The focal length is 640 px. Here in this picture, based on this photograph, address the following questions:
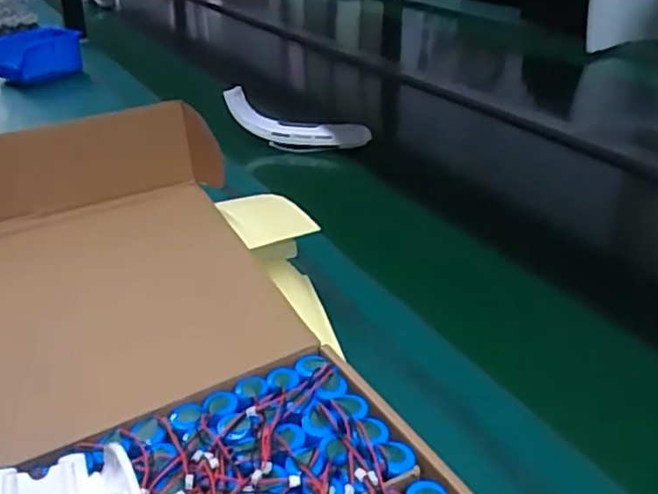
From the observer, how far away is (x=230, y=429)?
1.055 ft

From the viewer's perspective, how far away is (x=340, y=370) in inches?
14.07

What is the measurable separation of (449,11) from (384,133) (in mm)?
529

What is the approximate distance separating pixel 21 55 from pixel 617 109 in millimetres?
1153

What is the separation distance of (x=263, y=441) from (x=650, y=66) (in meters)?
1.16

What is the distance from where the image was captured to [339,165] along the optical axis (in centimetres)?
83.5

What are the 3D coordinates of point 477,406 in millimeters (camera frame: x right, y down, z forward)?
(94, 101, 419)

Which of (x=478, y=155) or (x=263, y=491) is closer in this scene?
(x=263, y=491)

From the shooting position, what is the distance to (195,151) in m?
0.47

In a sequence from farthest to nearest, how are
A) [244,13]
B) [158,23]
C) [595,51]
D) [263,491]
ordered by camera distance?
[158,23] → [244,13] → [595,51] → [263,491]

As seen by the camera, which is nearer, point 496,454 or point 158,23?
point 496,454

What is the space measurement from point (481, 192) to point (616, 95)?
0.42 m

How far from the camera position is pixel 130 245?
1.470ft

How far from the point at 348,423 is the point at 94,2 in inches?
78.99

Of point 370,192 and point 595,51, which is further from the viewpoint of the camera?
point 595,51

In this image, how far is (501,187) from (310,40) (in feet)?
1.90

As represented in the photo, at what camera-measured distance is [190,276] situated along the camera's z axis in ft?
1.45

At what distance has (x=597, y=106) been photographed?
1.29 meters

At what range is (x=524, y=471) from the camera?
377mm

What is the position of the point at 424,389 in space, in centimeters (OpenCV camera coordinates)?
(6.1, 9.1, 41.7)

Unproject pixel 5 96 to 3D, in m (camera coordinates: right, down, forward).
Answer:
(-0.586, -0.272, 1.112)

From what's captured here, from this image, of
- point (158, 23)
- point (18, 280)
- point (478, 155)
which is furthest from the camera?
point (158, 23)

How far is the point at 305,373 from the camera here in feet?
1.17
